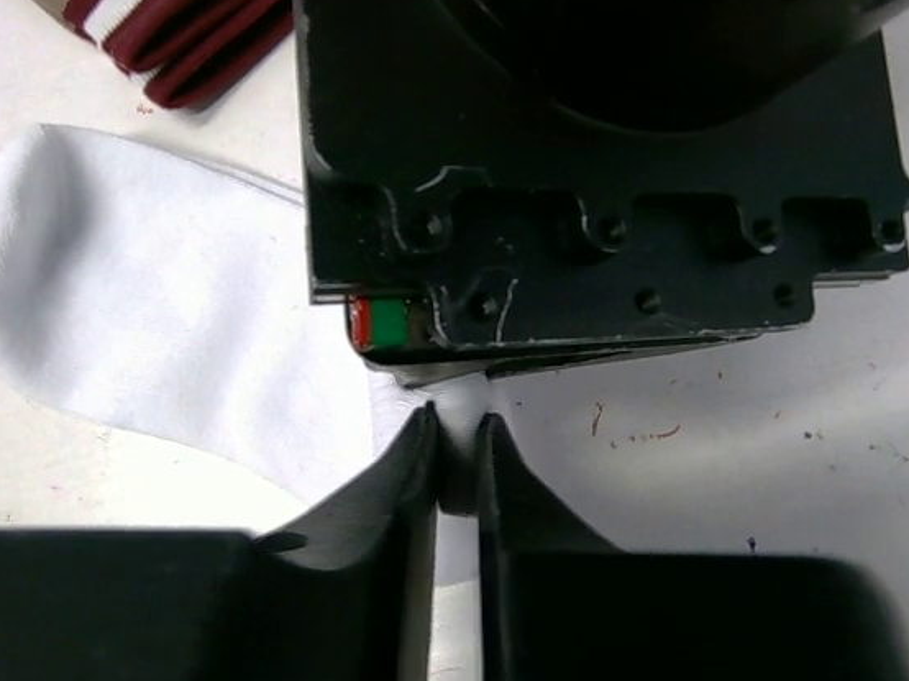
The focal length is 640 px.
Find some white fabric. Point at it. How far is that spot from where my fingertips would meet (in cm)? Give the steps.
Where the fingertips would meet: pixel (464, 425), depth ≈ 14.9 cm
White fabric: pixel (137, 271), depth ≈ 19.7 cm
Ahead = object depth - fingertip depth = 19.7 - 14.9 = 4.8 cm
Right of the fingertips ≈ -10.3 cm
Down from the fingertips ≈ -4.2 cm
Total distance = √(ahead² + right² + down²) = √(4.8² + (-10.3)² + (-4.2)²) = 12.1 cm
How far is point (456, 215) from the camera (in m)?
0.072
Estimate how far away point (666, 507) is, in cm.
17.1
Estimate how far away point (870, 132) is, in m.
0.084
